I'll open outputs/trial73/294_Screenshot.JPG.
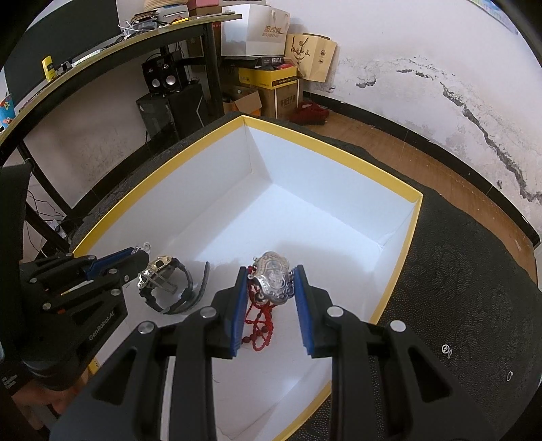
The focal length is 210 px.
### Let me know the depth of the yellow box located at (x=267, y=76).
94.0cm

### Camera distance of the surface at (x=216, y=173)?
27.5cm

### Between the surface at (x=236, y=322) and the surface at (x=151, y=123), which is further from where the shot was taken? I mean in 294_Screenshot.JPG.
the surface at (x=151, y=123)

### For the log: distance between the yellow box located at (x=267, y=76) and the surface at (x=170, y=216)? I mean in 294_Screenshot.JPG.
106.0cm

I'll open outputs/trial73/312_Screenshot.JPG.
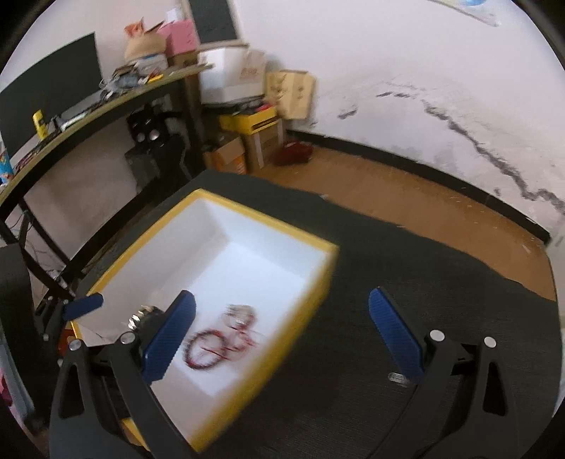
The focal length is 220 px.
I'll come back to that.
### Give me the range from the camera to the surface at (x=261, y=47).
117.2cm

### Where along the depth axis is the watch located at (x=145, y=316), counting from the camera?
25.2cm

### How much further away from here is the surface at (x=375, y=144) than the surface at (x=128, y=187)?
24.5cm

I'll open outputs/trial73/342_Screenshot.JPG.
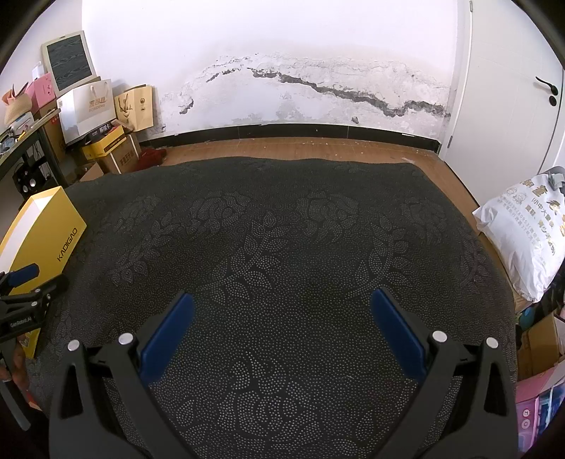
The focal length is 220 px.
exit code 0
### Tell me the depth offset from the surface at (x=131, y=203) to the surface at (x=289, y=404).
-19.5cm

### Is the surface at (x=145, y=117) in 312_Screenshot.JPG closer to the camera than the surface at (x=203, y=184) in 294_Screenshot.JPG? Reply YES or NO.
NO

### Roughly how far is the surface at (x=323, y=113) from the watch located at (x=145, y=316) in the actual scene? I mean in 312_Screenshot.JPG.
157.3cm

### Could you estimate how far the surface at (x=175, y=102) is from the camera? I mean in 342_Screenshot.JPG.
124.3cm

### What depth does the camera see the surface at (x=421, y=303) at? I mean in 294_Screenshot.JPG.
20.4cm

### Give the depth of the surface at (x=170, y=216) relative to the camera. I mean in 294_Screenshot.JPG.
24.4cm

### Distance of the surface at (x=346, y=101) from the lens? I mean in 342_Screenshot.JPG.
125.2cm

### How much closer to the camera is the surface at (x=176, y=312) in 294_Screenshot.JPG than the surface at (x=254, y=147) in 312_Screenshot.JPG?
105.9cm

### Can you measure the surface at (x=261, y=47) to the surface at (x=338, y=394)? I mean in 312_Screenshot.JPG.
186.2cm

